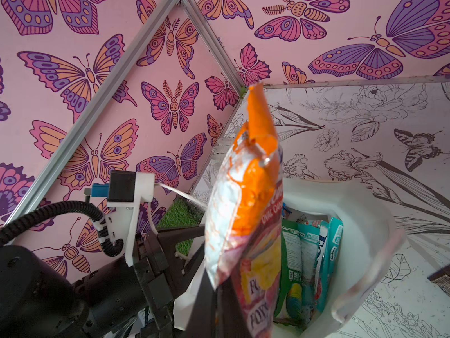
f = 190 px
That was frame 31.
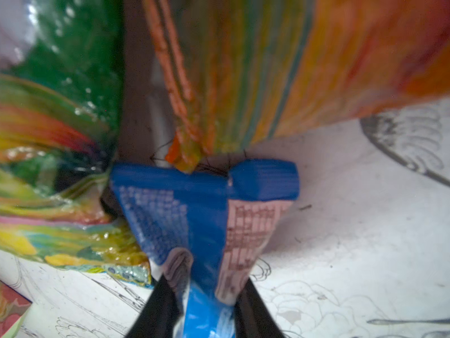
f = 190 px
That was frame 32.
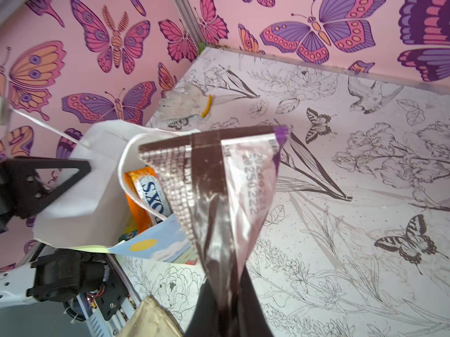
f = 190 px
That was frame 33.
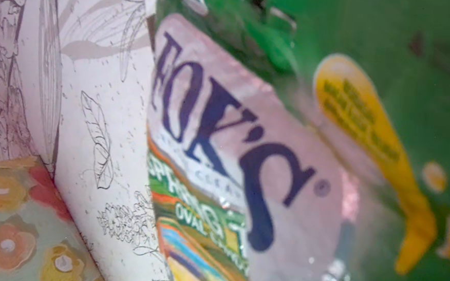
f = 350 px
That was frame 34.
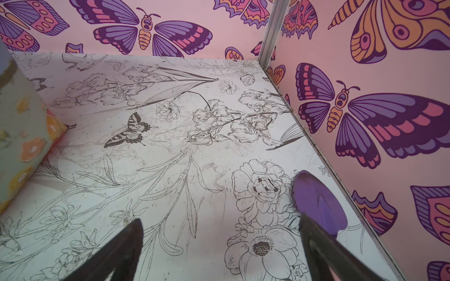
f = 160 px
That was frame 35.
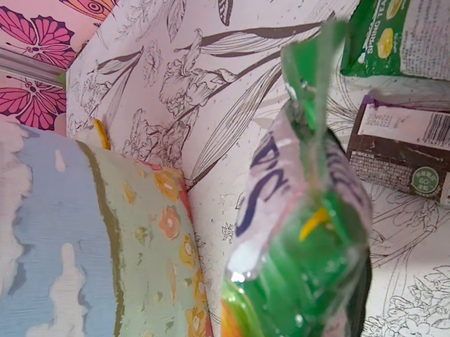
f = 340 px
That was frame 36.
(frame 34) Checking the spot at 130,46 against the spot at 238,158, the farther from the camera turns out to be the spot at 130,46.
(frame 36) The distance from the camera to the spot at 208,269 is 38.1 cm.
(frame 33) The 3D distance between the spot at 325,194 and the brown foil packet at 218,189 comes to 38.6 cm.
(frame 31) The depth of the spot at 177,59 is 61.5 cm.
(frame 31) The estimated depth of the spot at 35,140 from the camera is 41.9 cm.
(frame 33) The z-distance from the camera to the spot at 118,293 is 46.6 cm.
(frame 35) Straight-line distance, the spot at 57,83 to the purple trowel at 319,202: 56.8 cm.
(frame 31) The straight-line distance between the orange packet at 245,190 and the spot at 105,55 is 59.2 cm.
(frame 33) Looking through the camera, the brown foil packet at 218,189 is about 6.9 cm away.
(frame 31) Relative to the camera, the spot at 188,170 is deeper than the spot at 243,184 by 68.1 cm.
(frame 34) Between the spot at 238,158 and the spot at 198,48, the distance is 2.8 cm.
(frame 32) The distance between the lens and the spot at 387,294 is 9.9 cm.
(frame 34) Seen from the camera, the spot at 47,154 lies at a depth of 34.4 cm.
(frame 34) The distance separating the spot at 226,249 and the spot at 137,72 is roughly 13.7 cm.
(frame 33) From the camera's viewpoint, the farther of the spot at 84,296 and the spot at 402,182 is the spot at 84,296.
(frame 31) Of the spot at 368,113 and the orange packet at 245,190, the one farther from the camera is the spot at 368,113.
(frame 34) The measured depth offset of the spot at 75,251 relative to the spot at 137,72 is 11.3 cm.
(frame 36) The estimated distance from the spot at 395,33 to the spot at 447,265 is 14.8 cm.
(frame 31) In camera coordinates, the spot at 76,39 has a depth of 43.0 cm.
